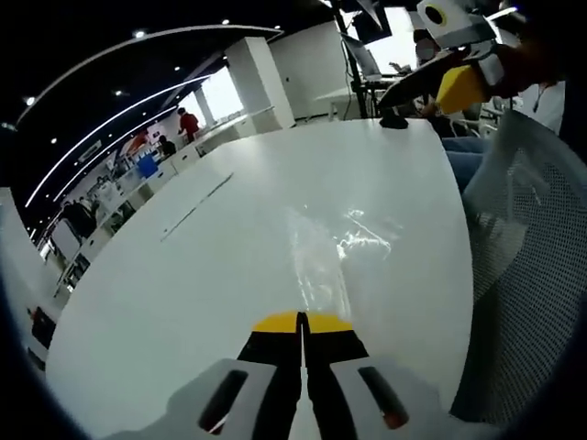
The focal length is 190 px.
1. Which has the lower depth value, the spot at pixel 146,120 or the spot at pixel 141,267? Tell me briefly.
The spot at pixel 141,267 is nearer the lens.
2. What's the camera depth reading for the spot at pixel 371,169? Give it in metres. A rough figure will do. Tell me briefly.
That's 0.36 metres.
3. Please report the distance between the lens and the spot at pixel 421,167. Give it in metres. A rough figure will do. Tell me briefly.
Approximately 0.32 metres.
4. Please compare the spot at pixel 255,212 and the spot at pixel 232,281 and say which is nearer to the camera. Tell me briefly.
Going with the spot at pixel 232,281.
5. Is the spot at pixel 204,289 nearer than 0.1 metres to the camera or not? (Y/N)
N
